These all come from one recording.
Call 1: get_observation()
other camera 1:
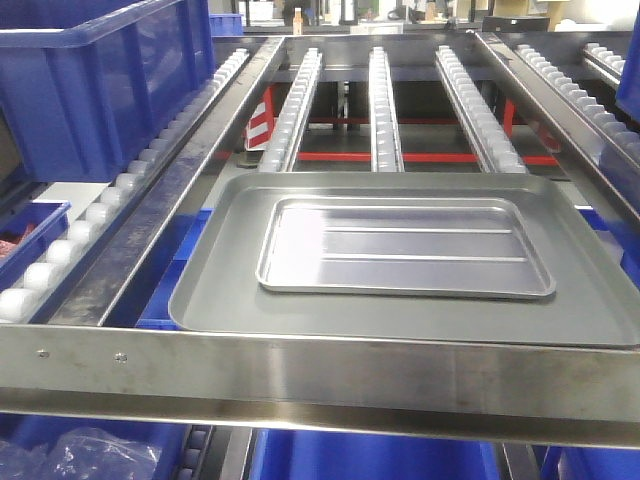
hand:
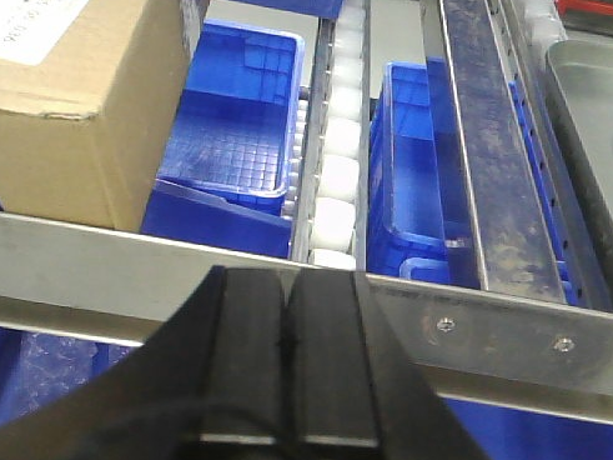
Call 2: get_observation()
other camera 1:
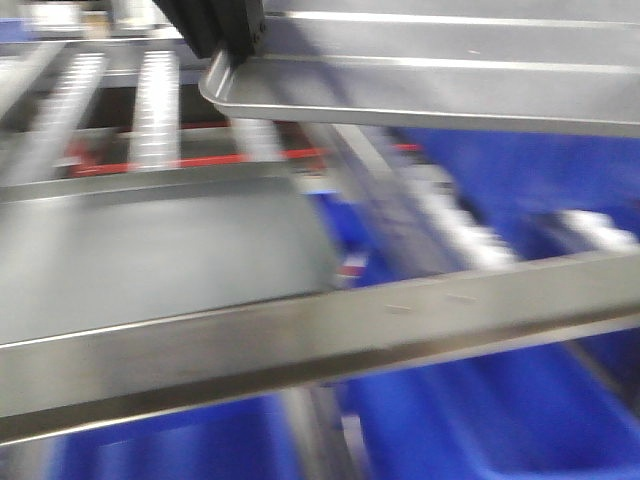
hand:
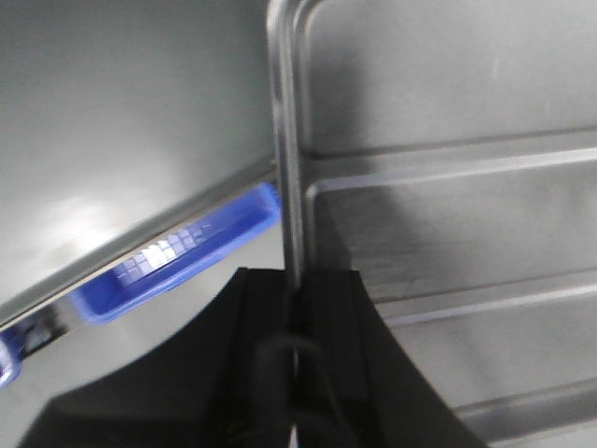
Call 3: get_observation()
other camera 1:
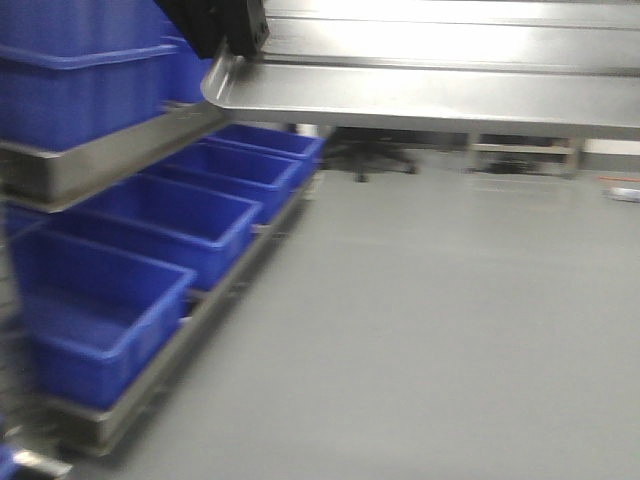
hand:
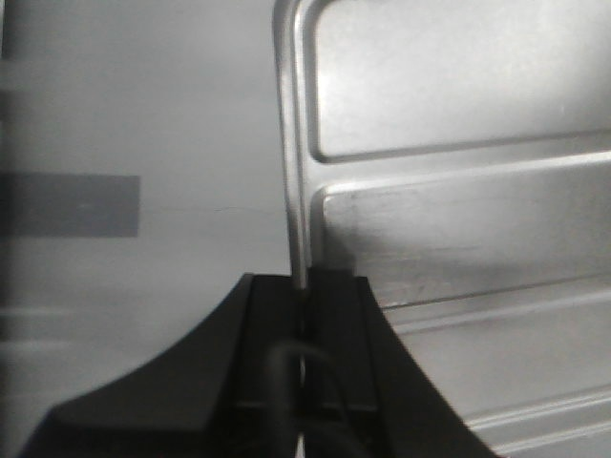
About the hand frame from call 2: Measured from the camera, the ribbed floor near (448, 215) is 14 cm away.
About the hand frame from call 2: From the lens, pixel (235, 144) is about 23 cm away.
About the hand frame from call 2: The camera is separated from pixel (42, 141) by 22 cm.
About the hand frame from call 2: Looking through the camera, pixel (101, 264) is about 23 cm away.
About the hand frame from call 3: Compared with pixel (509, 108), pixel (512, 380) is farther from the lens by 2 cm.
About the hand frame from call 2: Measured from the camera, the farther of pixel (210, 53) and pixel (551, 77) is pixel (210, 53).
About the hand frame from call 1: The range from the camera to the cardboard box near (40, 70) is 24 cm.
